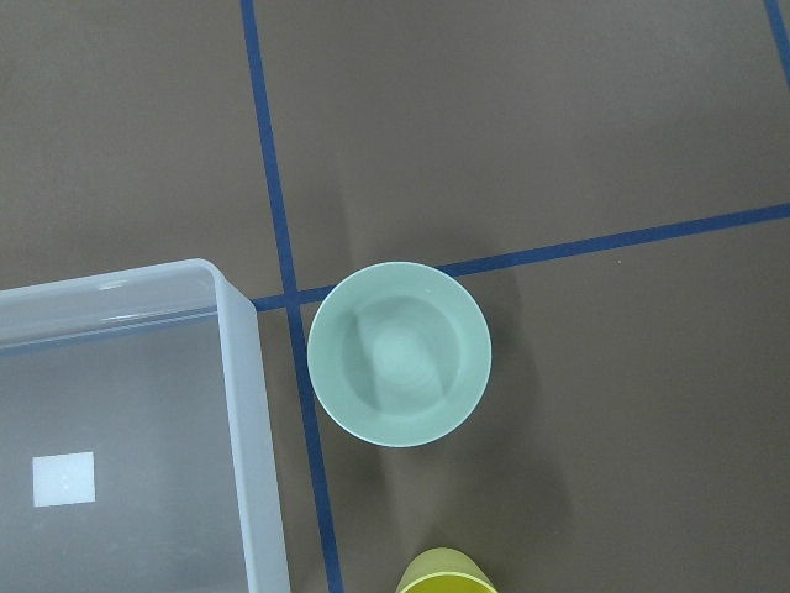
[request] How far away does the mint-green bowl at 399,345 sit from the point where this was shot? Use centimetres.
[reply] The depth is 41 centimetres.
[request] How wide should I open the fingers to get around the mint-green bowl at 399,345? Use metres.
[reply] Close to 0.12 metres.
